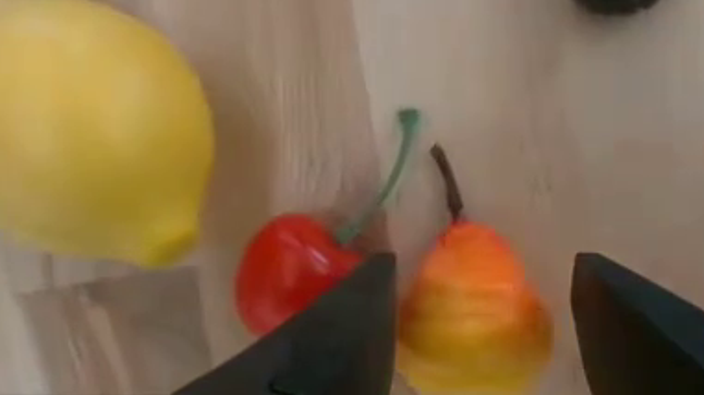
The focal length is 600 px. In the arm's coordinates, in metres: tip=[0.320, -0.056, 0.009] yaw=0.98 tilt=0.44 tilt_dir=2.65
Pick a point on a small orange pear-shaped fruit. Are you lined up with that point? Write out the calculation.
Small orange pear-shaped fruit: pixel (470, 322)
Spot straight below the gripper: (495, 279)
Gap right in the picture ≈ -0.005 m
Gap up in the picture ≈ -0.007 m
Picture right, in the arm's axes = (cos(yaw), sin(yaw)) = (cos(0.98), sin(0.98)) = (0.557, 0.830)
Picture up, in the arm's axes = (-sin(yaw), cos(yaw)) = (-0.830, 0.557)
Move = gap right × picture right + gap up × picture up = -0.005 × (0.557, 0.830) + (-0.007) × (-0.830, 0.557) = (0.003, -0.008) m
New position = tip + move = (0.320, -0.056) + (0.003, -0.008) = (0.323, -0.064) m
Length of the move = √(0.003² + (-0.008)²) = 0.009 m
Lined up (within 0.02 m)? 0.009 < 0.02, so yes
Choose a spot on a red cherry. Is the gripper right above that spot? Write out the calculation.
Red cherry: pixel (289, 272)
Spot straight below the gripper: (495, 279)
Gap right in the picture ≈ -0.039 m
Gap up in the picture ≈ 0.000 m
Picture right, in the arm's axes = (cos(yaw), sin(yaw)) = (cos(0.98), sin(0.98)) = (0.557, 0.830)
Picture up, in the arm's axes = (-sin(yaw), cos(yaw)) = (-0.830, 0.557)
Move = gap right × picture right + gap up × picture up = -0.039 × (0.557, 0.830) + 0.000 × (-0.830, 0.557) = (-0.022, -0.032) m
New position = tip + move = (0.320, -0.056) + (-0.022, -0.032) = (0.298, -0.088) m
Length of the move = √((-0.022)² + (-0.032)²) = 0.039 m
Lined up (within 0.02 m)? 0.039 ≥ 0.02, so no
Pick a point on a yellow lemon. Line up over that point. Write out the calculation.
Yellow lemon: pixel (71, 124)
Spot straight below the gripper: (495, 279)
Gap right in the picture ≈ -0.068 m
Gap up in the picture ≈ 0.026 m
Picture right, in the arm's axes = (cos(yaw), sin(yaw)) = (cos(0.98), sin(0.98)) = (0.557, 0.830)
Picture up, in the arm's axes = (-sin(yaw), cos(yaw)) = (-0.830, 0.557)
Move = gap right × picture right + gap up × picture up = -0.068 × (0.557, 0.830) + 0.026 × (-0.830, 0.557) = (-0.059, -0.042) m
New position = tip + move = (0.320, -0.056) + (-0.059, -0.042) = (0.261, -0.098) m
Length of the move = √((-0.059)² + (-0.042)²) = 0.072 m
Lined up to begin with (within 0.02 m)? 0.072 ≥ 0.02, so no
